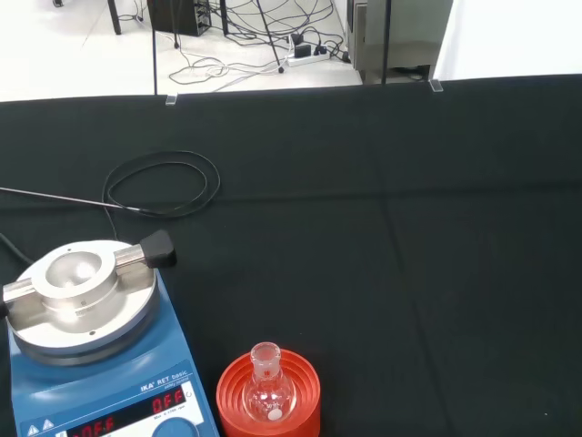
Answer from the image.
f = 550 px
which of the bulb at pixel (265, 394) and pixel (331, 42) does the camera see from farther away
pixel (331, 42)
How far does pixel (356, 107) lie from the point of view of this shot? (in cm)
99.4
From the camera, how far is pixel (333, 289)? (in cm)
66.3
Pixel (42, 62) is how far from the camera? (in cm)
269.3
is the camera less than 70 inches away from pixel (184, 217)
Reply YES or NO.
YES.
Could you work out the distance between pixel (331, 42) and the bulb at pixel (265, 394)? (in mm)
2620
